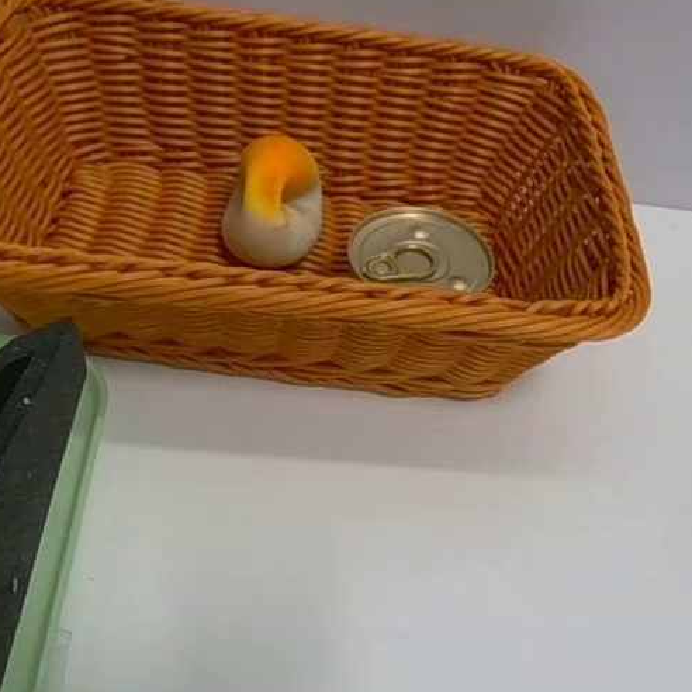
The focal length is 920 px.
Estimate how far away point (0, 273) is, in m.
0.32
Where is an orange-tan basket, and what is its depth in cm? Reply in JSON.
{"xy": [107, 96], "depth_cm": 46.4}
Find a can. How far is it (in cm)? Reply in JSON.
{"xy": [414, 244], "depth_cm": 42.2}
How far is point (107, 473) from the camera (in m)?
0.38
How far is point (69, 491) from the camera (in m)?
0.36
